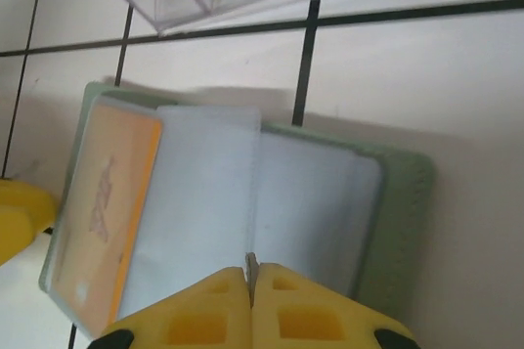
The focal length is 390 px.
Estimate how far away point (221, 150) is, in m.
0.118
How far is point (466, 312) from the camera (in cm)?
9.4
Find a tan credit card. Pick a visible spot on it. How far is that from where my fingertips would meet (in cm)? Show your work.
Where the fingertips would meet: at (252, 289), depth: about 9.3 cm
Tan credit card: at (102, 210), depth: about 14.6 cm
Ahead = object depth - fingertip depth = 14.6 - 9.3 = 5.3 cm
Right of the fingertips: about -5.6 cm
Down from the fingertips: about -1.0 cm
Distance = sqrt(ahead^2 + right^2 + down^2) = sqrt(5.3^2 + (-5.6)^2 + (-1.0)^2) = 7.8 cm
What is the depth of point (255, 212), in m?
0.111
